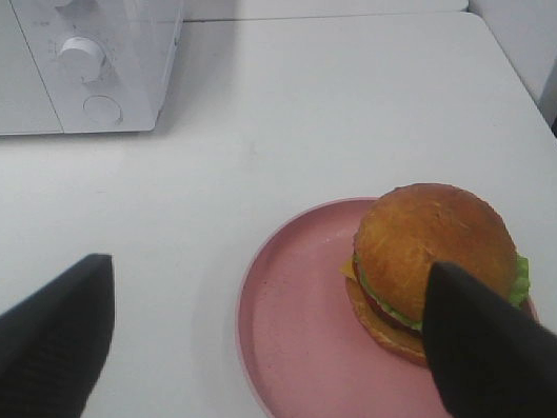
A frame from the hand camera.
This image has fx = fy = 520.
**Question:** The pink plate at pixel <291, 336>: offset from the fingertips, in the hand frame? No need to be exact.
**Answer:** Seen from the gripper's frame, the fingertips reach the pink plate at pixel <291, 336> by moving 15 mm right, 181 mm down and 204 mm forward.

